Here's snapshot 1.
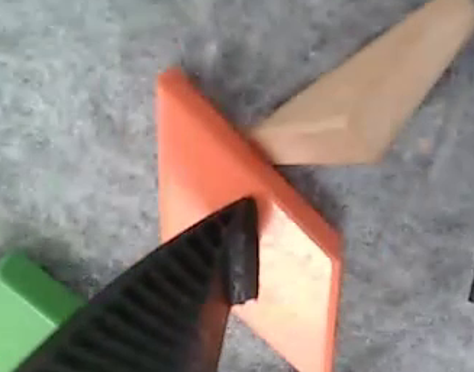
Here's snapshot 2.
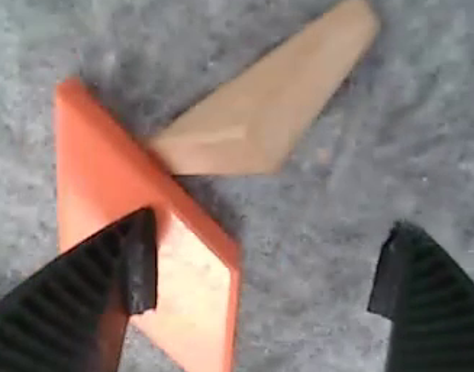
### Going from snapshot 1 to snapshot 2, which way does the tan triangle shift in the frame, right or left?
left

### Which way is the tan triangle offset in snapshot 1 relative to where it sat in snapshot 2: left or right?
right

